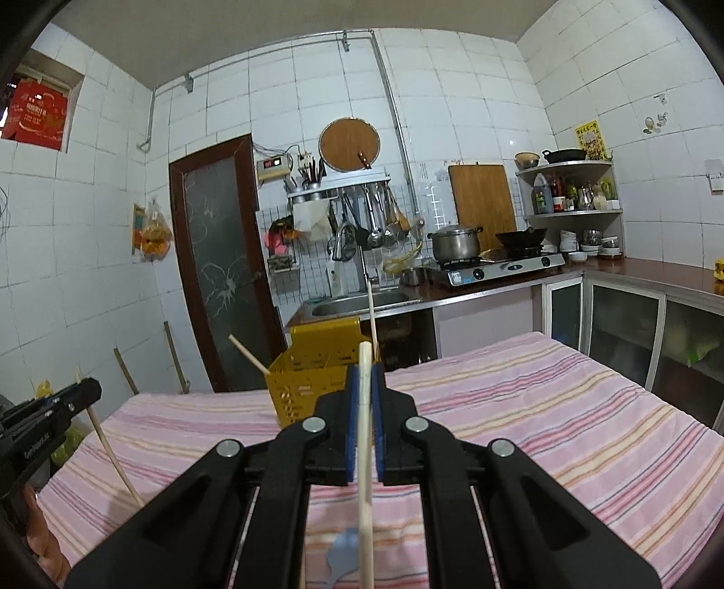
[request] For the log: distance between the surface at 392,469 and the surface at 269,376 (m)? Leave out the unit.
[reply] 0.31
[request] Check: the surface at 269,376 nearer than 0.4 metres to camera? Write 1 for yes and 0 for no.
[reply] 1
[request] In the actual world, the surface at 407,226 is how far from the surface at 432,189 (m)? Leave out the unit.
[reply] 0.32
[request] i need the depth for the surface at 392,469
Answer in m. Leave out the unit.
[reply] 0.06
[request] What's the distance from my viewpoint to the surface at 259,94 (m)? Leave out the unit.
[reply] 1.42
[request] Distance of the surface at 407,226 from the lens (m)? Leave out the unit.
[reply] 1.55
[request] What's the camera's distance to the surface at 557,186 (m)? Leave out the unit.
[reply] 1.43
